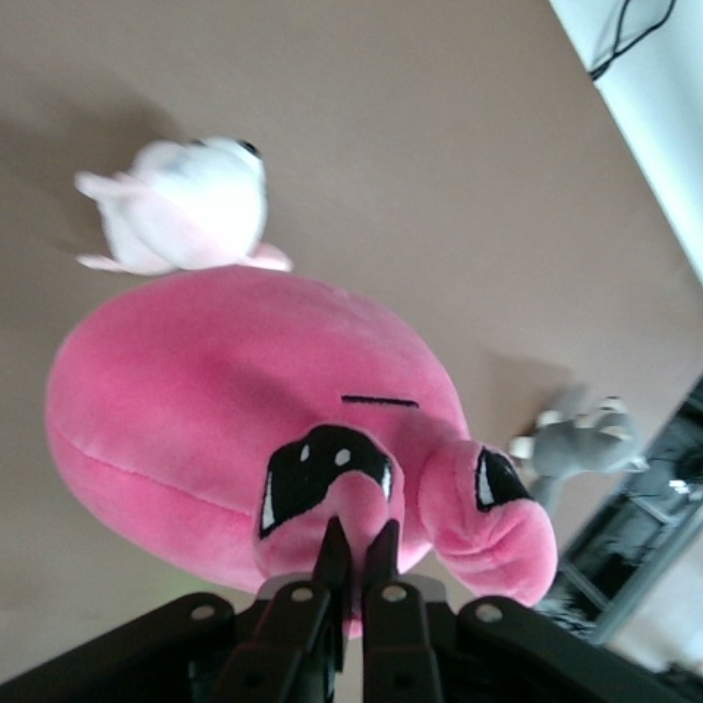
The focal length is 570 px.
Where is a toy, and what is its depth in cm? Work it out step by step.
Position in the image: (235, 406)
Edges: (47, 419), (472, 439)
Span in pixels = sqrt((472 - 47)^2 + (439 - 419)^2) = 425 px
Real span ≈ 15.2 cm
Distance = focal length * real span / span in pixels = 570 * 15.2 / 425 = 20.4 cm
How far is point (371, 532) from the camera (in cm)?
14.8
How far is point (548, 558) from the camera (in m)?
0.19
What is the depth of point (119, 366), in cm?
20.4
